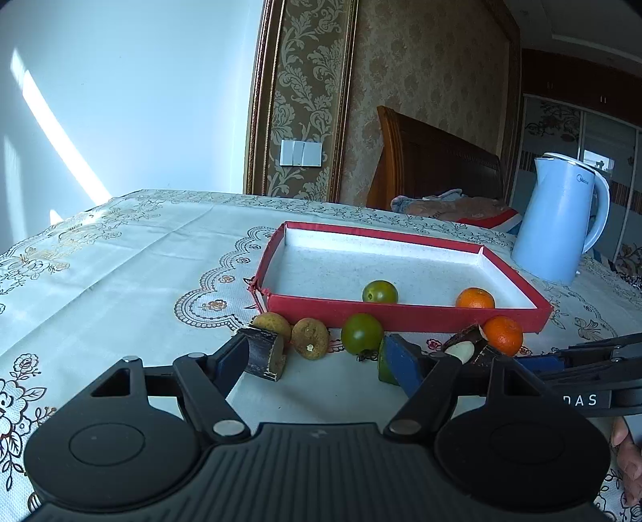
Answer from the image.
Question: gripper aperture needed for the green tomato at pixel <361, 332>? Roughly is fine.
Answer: 3 cm

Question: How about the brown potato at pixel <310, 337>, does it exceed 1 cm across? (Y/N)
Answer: Y

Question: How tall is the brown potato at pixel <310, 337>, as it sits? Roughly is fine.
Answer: 3 cm

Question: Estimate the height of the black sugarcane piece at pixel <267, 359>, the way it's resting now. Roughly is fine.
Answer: 3 cm

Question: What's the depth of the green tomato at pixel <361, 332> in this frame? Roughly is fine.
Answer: 22 cm

